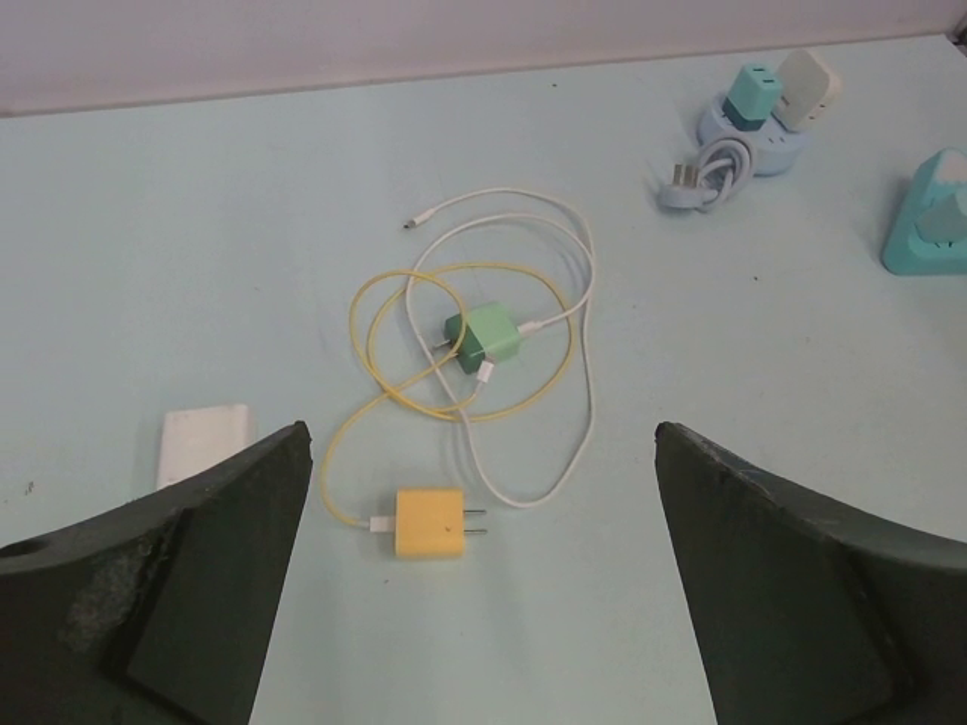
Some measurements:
* **distance from fingertips to the yellow charger plug:** 22.7 cm
